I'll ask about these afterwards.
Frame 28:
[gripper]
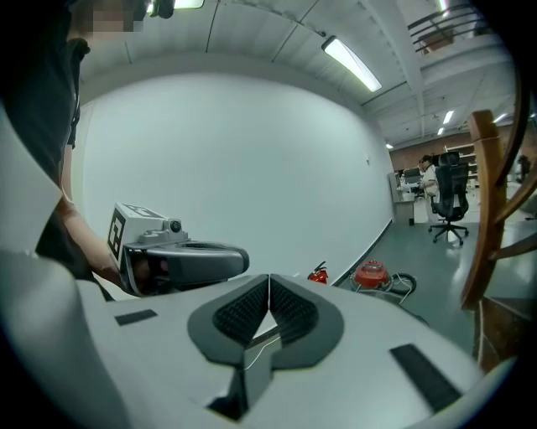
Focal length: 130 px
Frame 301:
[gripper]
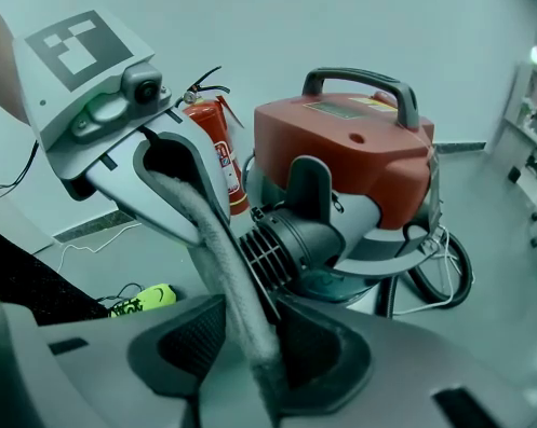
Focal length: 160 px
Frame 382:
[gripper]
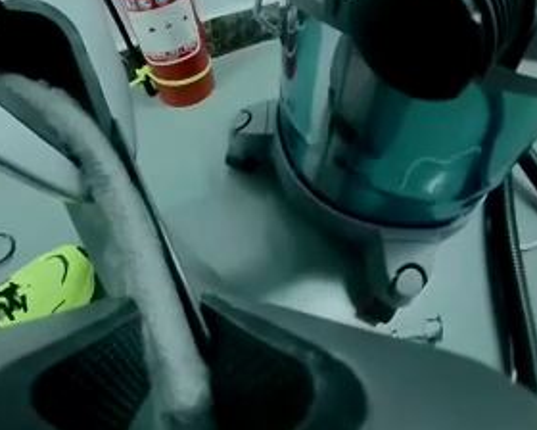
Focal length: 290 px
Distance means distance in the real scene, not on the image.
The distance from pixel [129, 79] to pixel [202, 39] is 21 cm.
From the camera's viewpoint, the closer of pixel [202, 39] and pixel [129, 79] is pixel [202, 39].
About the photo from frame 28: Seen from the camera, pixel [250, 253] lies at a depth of 77 cm.
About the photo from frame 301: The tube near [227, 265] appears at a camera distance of 10 cm.
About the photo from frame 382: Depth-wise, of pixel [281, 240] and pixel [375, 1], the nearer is pixel [375, 1].
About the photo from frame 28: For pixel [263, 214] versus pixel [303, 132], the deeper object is pixel [303, 132].
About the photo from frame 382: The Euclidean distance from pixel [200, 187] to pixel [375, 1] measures 41 cm.
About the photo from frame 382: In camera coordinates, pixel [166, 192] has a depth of 45 cm.
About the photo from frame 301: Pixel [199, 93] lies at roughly 35 cm from the camera.
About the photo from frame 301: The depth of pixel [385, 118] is 13 cm.
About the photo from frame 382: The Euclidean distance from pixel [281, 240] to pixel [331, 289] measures 9 cm.
